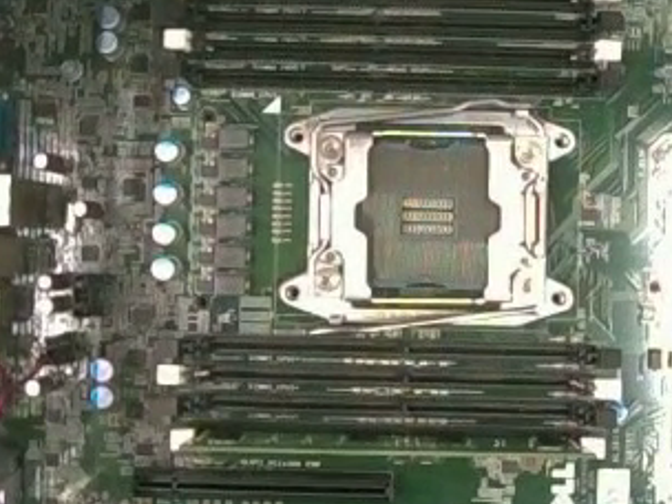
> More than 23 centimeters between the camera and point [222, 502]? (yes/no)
Yes.
